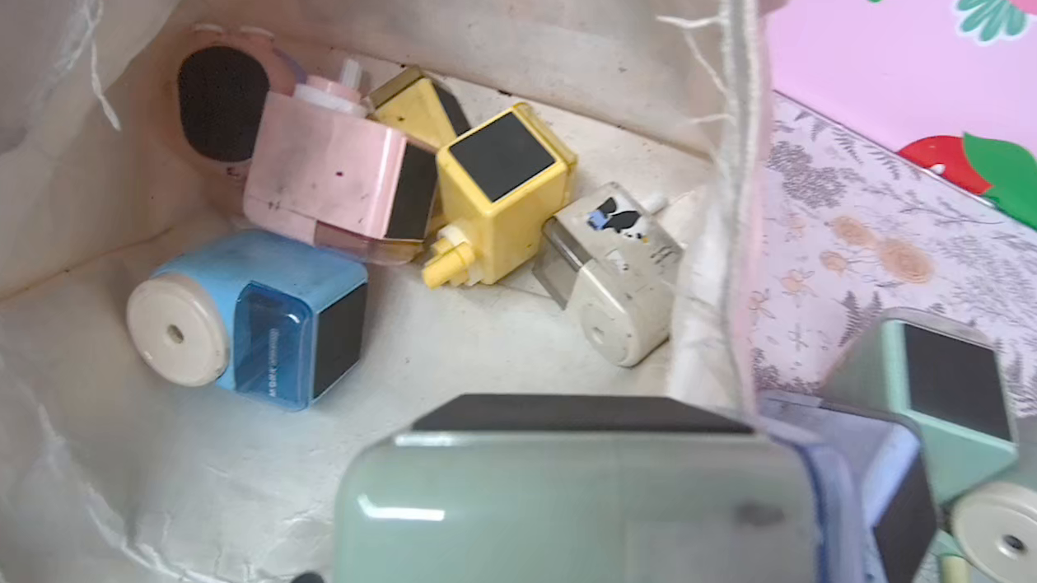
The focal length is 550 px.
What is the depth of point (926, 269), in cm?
40.4
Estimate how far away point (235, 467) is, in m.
0.250
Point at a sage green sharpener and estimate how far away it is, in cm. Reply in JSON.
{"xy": [919, 367], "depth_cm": 24.6}
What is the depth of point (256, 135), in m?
0.276
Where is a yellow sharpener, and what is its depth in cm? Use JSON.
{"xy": [507, 168], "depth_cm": 27.6}
